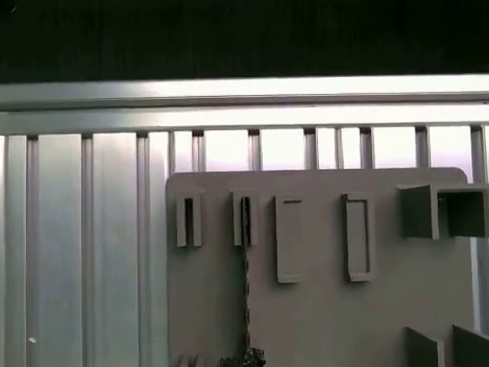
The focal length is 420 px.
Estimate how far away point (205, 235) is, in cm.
28.5
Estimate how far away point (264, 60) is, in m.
1.12
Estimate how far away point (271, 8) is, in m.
1.13
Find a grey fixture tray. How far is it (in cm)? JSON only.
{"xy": [362, 274], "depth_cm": 27.0}
